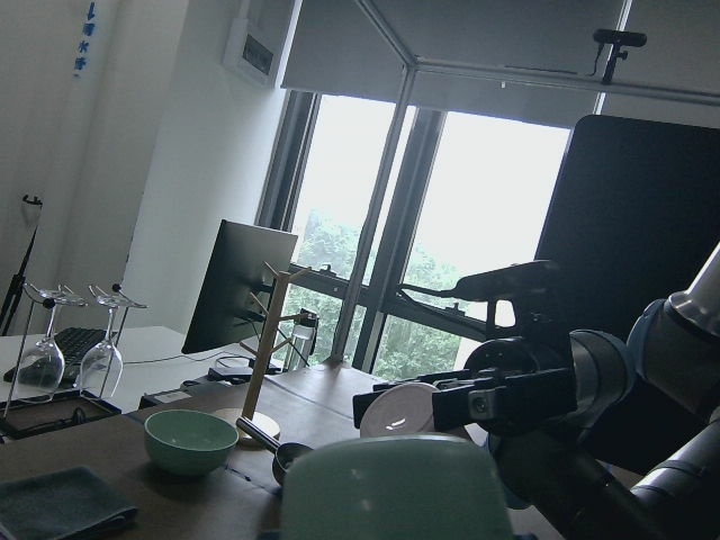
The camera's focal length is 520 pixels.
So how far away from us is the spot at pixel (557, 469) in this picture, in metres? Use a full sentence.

Relative to the camera, the spot at pixel (557, 469) sits at a depth of 0.46 m.

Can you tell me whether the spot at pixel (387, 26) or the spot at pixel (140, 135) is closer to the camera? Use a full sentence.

The spot at pixel (387, 26) and the spot at pixel (140, 135) differ in depth, and the closer of them is the spot at pixel (387, 26).

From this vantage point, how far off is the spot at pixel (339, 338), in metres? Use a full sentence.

The spot at pixel (339, 338) is at a depth of 1.61 m.

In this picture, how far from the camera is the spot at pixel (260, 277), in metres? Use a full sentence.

The estimated depth of the spot at pixel (260, 277) from the camera is 1.43 m.

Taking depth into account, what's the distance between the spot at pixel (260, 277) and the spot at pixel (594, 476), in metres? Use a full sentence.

Measured point to point, the spot at pixel (260, 277) and the spot at pixel (594, 476) are 1.10 m apart.

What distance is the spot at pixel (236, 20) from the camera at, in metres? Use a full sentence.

The camera is separated from the spot at pixel (236, 20) by 2.75 m.

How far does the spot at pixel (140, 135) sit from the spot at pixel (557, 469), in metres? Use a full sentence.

Between the spot at pixel (557, 469) and the spot at pixel (140, 135), the distance is 2.49 m.

